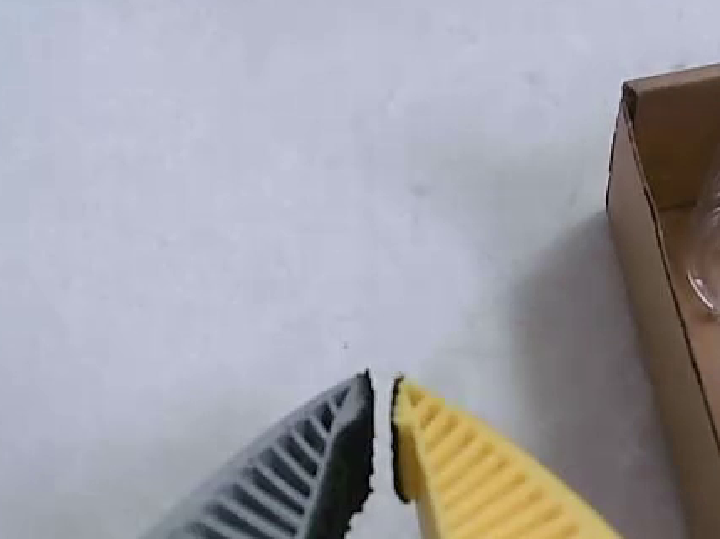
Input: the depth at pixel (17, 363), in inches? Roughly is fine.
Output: 8 in
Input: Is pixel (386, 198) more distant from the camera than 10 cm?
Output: Yes
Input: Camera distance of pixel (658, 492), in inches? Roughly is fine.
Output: 6 in
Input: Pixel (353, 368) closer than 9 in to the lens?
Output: Yes
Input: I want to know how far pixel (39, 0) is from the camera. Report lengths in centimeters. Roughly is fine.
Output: 25 cm
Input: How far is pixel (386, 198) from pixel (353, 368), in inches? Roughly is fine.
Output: 2 in
